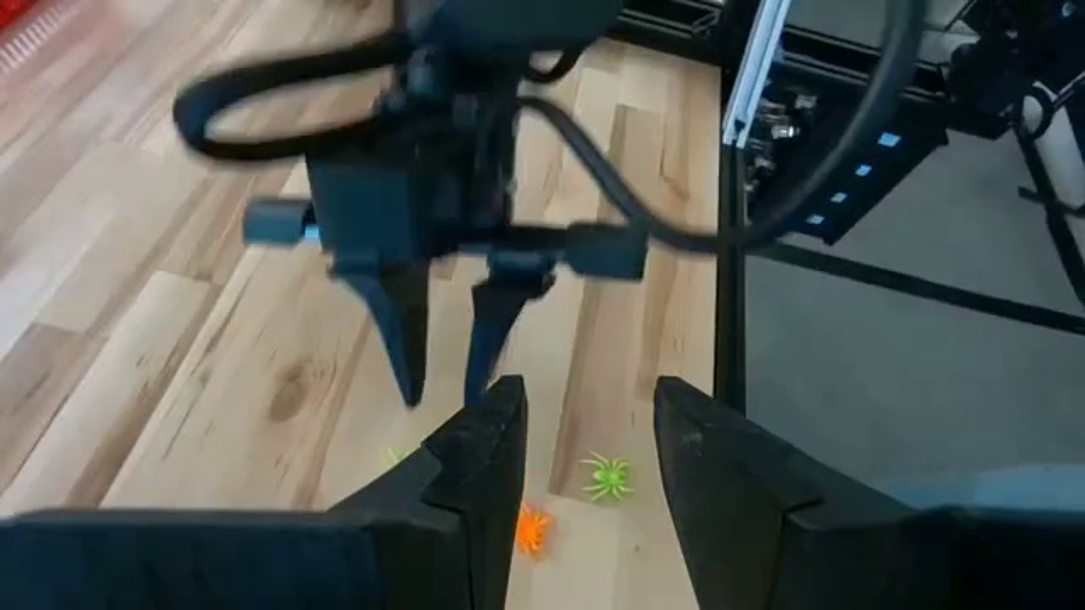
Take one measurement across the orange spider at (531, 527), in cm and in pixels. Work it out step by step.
Actual span ≈ 2.2 cm
Edge pixels: (523, 554), (537, 512)
Span in the image = √((537 − 523)² + (554 − 512)²) = 44 px
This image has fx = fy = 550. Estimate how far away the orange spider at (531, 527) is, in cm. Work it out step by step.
Depth = focal length × actual span / span in the image = 550 × 2.2 / 44 = 27.5 cm
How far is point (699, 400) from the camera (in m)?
0.09
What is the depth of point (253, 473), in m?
0.29
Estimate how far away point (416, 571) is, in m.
0.04
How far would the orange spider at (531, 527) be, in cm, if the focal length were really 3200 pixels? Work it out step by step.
Depth = focal length × actual span / span in the image = 3200 × 2.2 / 44 = 160.0 cm
